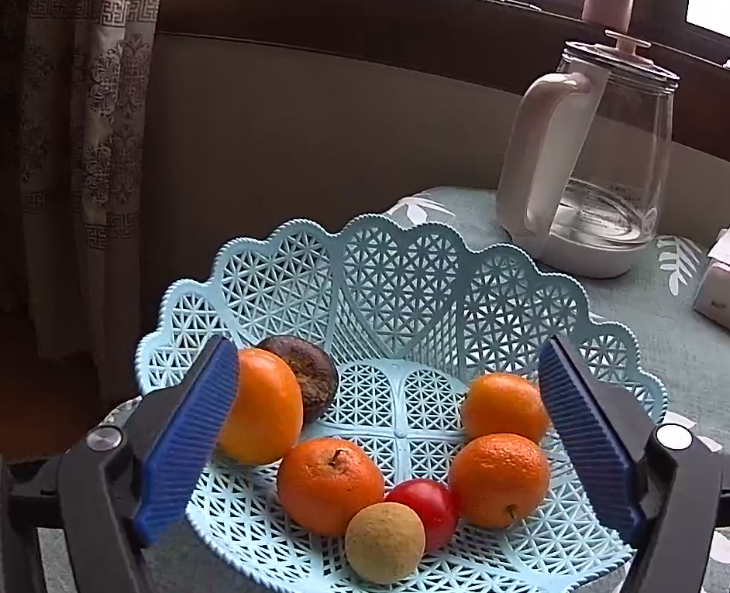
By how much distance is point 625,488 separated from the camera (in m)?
0.07

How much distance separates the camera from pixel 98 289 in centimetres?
85.6

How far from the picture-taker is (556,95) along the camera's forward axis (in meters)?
0.29

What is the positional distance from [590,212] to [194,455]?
38.9cm

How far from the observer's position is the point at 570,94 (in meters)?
0.30

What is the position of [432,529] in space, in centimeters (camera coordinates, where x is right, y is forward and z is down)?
(2.3, 15.7, 8.5)

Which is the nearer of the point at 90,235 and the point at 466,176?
the point at 466,176

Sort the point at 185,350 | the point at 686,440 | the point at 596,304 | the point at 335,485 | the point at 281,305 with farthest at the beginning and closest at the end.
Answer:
the point at 596,304 > the point at 281,305 > the point at 185,350 > the point at 335,485 > the point at 686,440

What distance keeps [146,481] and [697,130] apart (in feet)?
2.11

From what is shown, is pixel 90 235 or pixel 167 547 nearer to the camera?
pixel 167 547

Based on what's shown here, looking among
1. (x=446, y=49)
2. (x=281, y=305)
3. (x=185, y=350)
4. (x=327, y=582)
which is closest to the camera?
(x=327, y=582)

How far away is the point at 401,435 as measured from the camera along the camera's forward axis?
0.702 feet

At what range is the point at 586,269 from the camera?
37.9 cm

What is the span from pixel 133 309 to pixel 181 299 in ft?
2.75

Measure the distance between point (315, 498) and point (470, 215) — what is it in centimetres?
33.9

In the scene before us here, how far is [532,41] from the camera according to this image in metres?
0.51

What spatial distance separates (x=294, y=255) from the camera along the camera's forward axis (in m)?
0.25

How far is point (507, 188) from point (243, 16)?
1.887 feet

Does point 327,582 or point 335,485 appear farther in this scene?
point 335,485

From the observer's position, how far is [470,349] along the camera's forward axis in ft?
0.85

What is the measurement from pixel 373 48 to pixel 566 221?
389mm

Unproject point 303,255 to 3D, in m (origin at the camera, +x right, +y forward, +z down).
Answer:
(-0.033, 0.251, -0.022)

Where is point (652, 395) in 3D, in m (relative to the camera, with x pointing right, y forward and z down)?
(0.124, 0.180, 0.049)
